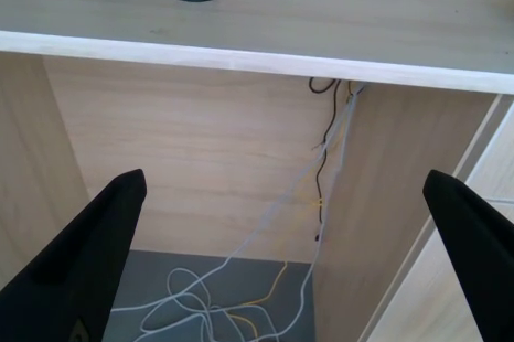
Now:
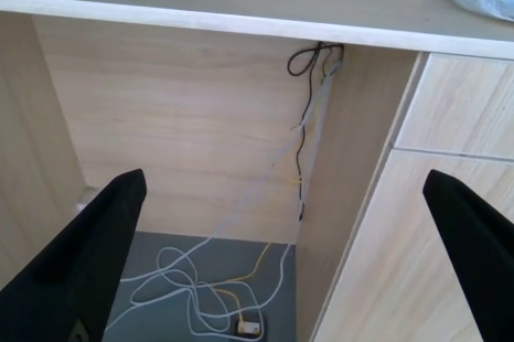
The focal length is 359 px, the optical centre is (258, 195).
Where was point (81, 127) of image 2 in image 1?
[86, 147]
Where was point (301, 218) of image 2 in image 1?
[319, 239]
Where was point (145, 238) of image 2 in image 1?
[156, 258]
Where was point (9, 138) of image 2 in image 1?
[10, 167]
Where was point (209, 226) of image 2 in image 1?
[221, 246]
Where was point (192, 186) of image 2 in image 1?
[204, 206]
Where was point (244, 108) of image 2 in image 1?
[262, 127]
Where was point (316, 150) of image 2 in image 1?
[338, 170]
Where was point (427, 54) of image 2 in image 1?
[512, 97]
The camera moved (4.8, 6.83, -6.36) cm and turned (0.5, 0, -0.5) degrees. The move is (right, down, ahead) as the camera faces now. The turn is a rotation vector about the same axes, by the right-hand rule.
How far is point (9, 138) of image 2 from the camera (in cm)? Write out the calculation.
Match in image 1: (10, 167)
Lens distortion: small
With the camera's turn undone = (10, 167) rotated by (-0.5, 0, 0.5) degrees = (10, 168)
Disparity in y = 168 − 138 = 30 px
Pixels from centre = 168 − 195 = -27 px
Depth = (focal length × move down − pixels from centre × move ahead) / disparity = (359 × 6.83 − (-27) × (-6.36)) / 30 = (2451.97 − 171.72) / 30 = 2280.25 / 30 = 76.0 cm
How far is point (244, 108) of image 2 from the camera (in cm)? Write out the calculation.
Match in image 1: (262, 127)
Lens distortion: small
With the camera's turn undone = (262, 127) rotated by (-0.5, 0, 0.5) degrees = (263, 130)
Disparity in y = 130 − 108 = 22 px
Pixels from centre = 130 − 195 = -65 px
Depth = (focal length × move down − pixels from centre × move ahead) / disparity = (359 × 6.83 − (-65) × (-6.36)) / 22 = (2451.97 − 413.4) / 22 = 2038.57 / 22 = 92.7 cm
